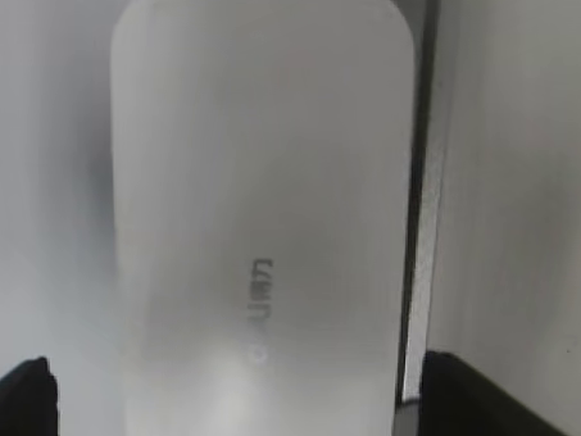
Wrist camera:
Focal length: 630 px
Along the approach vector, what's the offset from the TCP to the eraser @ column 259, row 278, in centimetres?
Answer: ~3.0 centimetres.
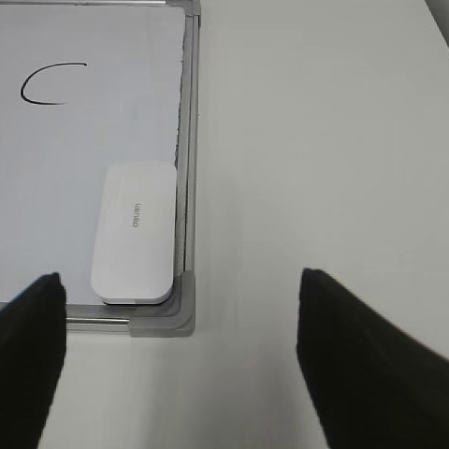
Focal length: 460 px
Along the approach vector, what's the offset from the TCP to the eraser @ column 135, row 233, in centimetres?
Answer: ~21.4 centimetres.
